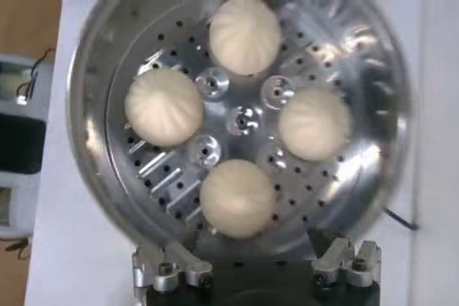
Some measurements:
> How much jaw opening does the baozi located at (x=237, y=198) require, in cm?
The baozi located at (x=237, y=198): about 6.7cm.
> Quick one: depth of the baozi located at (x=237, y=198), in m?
I'd say 0.265m.
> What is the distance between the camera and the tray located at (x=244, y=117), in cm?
32.2cm or so.
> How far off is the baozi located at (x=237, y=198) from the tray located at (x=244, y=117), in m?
Somewhere around 0.099m.
